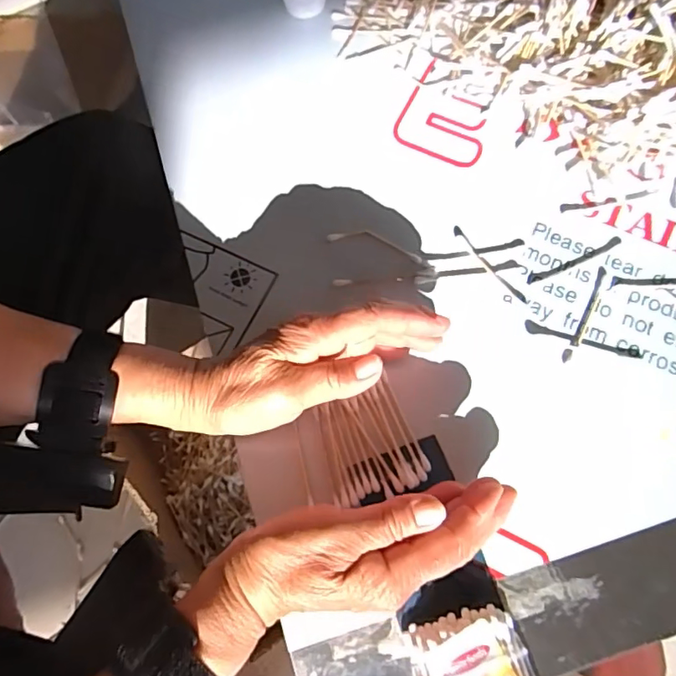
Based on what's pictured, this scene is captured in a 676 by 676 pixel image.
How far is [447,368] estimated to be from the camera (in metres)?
0.352

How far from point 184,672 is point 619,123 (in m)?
0.416

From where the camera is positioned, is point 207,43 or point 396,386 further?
point 207,43

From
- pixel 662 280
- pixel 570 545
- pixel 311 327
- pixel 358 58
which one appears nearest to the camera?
pixel 311 327

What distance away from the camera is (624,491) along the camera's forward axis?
324 millimetres

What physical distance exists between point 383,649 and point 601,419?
0.636 feet

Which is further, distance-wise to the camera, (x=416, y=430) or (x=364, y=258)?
(x=364, y=258)

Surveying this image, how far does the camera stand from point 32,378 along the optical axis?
0.264 m

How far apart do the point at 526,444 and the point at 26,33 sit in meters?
1.187

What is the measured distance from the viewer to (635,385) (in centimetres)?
34.1

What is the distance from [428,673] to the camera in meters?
0.288

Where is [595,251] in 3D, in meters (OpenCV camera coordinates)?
(0.180, -0.061, 0.370)

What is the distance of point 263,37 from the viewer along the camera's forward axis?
17.48 inches

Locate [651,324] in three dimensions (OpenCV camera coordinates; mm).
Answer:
(210, -9, 353)

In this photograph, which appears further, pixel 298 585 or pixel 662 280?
pixel 662 280

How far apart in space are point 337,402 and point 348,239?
12.0 centimetres

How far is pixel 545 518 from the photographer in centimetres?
32.2

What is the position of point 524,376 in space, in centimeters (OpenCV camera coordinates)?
(12.3, 2.5, 34.9)

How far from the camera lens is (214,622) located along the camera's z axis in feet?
0.803

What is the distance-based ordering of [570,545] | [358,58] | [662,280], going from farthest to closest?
[358,58], [662,280], [570,545]

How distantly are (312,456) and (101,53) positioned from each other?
1.165 meters

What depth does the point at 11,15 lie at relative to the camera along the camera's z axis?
1032 mm

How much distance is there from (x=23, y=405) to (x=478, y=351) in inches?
10.60
